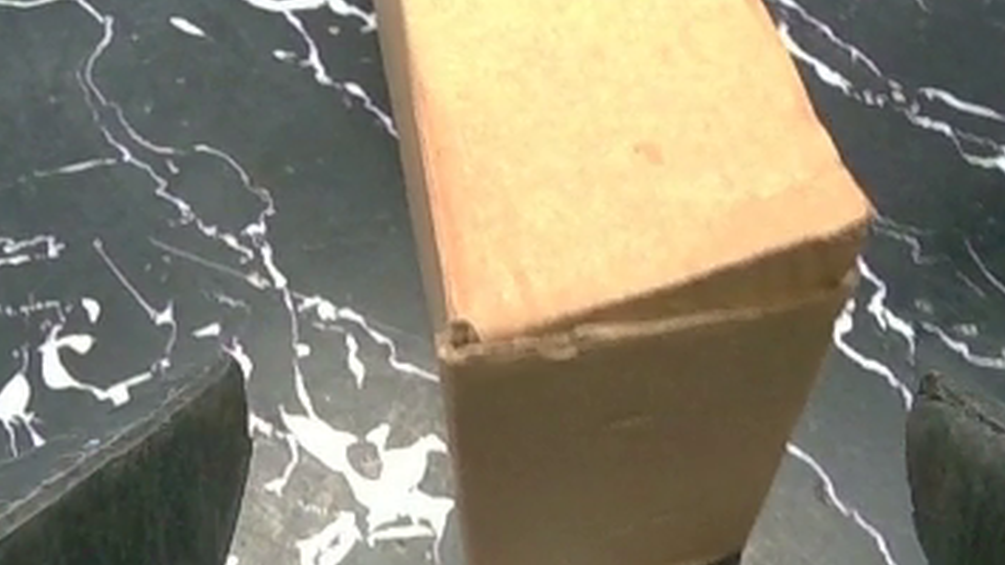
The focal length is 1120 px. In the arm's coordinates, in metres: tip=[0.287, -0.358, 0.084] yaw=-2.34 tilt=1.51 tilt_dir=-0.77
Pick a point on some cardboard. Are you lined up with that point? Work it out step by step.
Cardboard: at (640, 211)
Where the gripper would land, going straight down: (570, 401)
Gap right in the image ≈ 0.007 m
Gap up in the image ≈ 0.011 m
Image right, in the arm's axes = (cos(yaw), sin(yaw)) = (cos(-2.34), sin(-2.34)) = (-0.696, -0.718)
Image up, in the arm's axes = (-sin(yaw), cos(yaw)) = (0.718, -0.696)
Move = gap right × image right + gap up × image up = 0.007 × (-0.696, -0.718) + 0.011 × (0.718, -0.696) = (0.003, -0.013) m
Goal = tip + move = (0.287, -0.358) + (0.003, -0.013) = (0.290, -0.371) m
Length of the move = √(0.003² + (-0.013)²) = 0.013 m
Lined up (within 0.02 m)? 0.013 < 0.02, so yes
